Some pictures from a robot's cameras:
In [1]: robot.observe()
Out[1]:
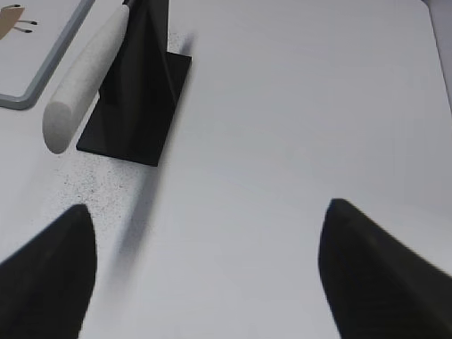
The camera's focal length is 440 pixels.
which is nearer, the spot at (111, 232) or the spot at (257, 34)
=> The spot at (111, 232) is the nearer one.
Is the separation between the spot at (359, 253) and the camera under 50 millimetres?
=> no
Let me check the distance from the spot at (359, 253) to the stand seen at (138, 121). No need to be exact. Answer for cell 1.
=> 354 millimetres
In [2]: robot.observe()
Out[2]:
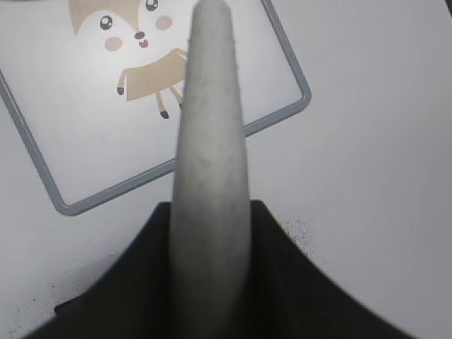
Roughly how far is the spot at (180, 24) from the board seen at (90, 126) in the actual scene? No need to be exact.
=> That's roughly 108 millimetres.
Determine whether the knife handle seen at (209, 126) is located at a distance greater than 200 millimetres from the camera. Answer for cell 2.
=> no
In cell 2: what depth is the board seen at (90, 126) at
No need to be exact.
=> Somewhere near 339 millimetres.
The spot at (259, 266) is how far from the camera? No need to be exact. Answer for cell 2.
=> Depth: 90 millimetres.
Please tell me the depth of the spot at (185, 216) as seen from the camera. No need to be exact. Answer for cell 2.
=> Roughly 94 millimetres.
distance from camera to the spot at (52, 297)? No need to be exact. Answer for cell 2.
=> 349 millimetres or so.
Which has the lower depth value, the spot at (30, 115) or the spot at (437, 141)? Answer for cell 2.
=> The spot at (30, 115) is nearer the lens.
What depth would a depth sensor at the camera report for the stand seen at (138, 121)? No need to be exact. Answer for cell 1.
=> Looks like 425 millimetres.
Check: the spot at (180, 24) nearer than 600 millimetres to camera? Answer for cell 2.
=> yes
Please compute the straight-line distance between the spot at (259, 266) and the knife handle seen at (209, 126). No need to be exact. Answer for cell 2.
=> It's about 32 millimetres.
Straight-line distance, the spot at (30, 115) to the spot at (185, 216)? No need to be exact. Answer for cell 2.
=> They're about 282 millimetres apart.
